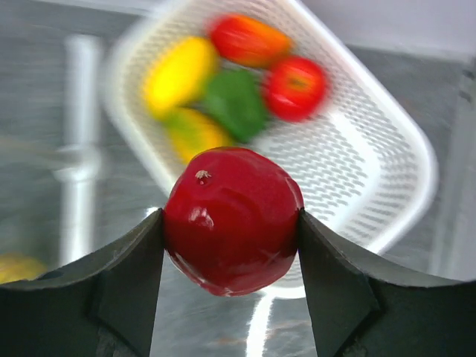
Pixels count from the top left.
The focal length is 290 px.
Q1. Is the green pepper more than 100 mm wide, edge to edge?
A1. no

Q2. Is the red tomato at pixel 232,208 more than 90 mm wide, edge to edge?
A2. no

Q3. Which is at less depth: the green pepper or the red tomato at pixel 232,208?
A3. the red tomato

Q4. distance camera the white basket
(in millimetres)
A4. 377 mm

